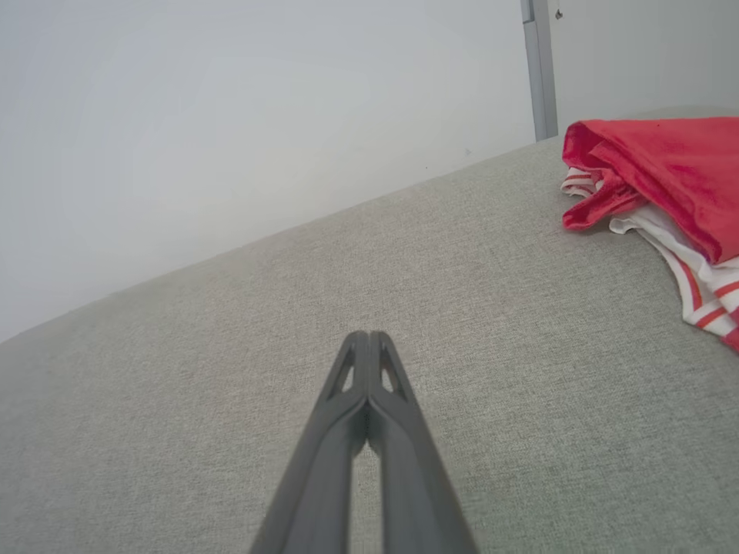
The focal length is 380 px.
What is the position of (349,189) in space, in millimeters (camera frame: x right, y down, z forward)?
(-32, -141, 617)

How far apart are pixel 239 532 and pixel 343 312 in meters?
0.14

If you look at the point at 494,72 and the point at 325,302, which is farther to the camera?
the point at 494,72

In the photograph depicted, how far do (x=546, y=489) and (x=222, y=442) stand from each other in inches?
6.86

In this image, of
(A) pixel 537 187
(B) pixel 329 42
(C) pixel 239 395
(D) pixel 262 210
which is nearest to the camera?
(C) pixel 239 395

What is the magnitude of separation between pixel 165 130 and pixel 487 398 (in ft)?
1.89

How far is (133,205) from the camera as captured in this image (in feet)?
1.98

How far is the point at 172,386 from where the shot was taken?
0.28 m

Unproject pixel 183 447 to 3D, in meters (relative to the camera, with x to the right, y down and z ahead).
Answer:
(-0.114, 0.105, 0.231)

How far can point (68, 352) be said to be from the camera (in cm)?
40.3

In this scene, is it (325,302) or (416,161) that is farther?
(416,161)

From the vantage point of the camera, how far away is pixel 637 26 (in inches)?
22.33

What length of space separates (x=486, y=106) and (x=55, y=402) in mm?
624

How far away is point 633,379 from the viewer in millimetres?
175

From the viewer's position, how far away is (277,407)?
0.754 feet

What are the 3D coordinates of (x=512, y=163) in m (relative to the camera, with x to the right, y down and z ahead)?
(0.145, -0.116, 0.390)

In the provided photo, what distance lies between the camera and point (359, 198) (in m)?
0.62

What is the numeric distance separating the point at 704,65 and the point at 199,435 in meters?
0.84

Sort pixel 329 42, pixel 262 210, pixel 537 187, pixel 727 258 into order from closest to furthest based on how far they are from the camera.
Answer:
pixel 727 258 → pixel 537 187 → pixel 329 42 → pixel 262 210

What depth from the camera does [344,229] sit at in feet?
1.26

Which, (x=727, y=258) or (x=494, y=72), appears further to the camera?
(x=494, y=72)

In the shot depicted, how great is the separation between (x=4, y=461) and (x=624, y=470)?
1.396 ft

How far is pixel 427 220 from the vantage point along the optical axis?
1.107ft
